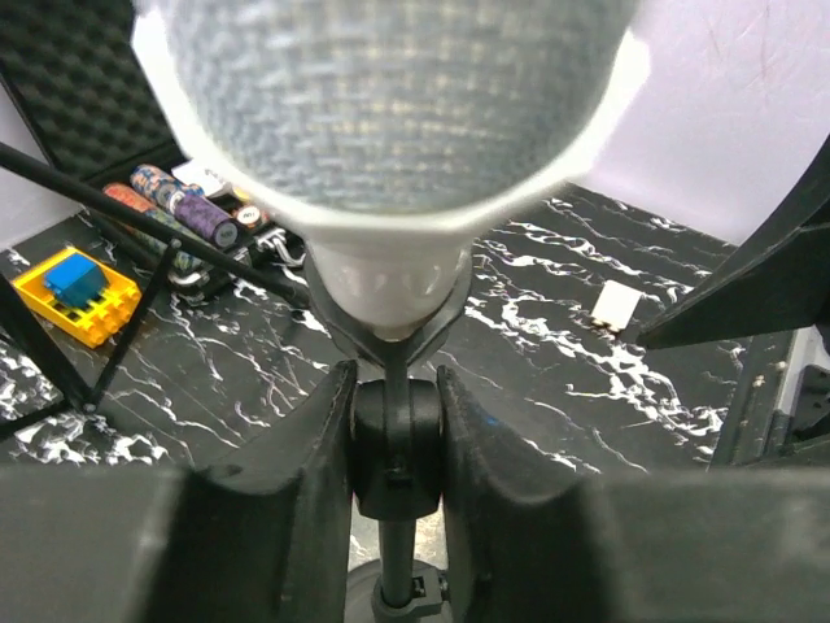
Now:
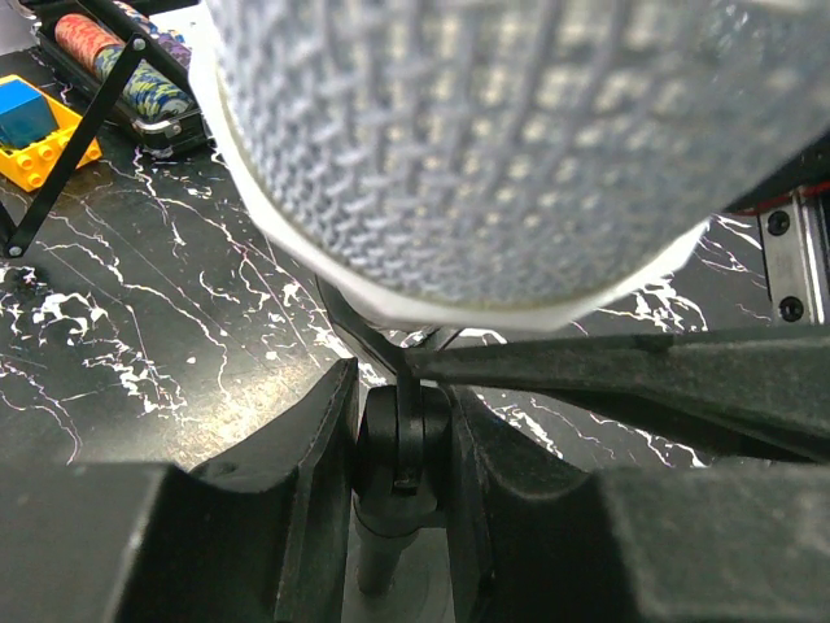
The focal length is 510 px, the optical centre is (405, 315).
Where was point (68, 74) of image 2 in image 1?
[112, 233]
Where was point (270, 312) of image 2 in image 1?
hidden
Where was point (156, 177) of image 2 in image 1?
[192, 319]
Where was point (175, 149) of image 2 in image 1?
[206, 294]
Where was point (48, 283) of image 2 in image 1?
[117, 429]
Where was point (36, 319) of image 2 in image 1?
[112, 463]
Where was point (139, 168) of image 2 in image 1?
[178, 312]
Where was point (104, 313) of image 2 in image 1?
[164, 451]
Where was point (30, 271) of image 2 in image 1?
[102, 420]
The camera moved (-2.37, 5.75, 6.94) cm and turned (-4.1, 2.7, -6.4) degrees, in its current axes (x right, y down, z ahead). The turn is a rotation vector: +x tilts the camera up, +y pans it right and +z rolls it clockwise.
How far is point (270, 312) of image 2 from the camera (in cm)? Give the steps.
Same point in image 1: hidden, so can't triangulate
Depth by eye: about 34.8 cm
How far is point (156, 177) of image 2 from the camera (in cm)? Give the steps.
Same point in image 1: (192, 319)
Lens distortion: small
Corrected for the turn = (192, 319) rotated by (4.1, -2.7, 6.4) degrees = (165, 256)
Shift in y = 256 - 177 = 79 px
Pixels from centre = 256 - 315 = -59 px
Depth = (focal length * move down - pixels from centre * move ahead) / shift = (510 * 5.75 - (-59) * 6.94) / 79 = (2932.5 - (-409.46)) / 79 = 3341.96 / 79 = 42.3 cm
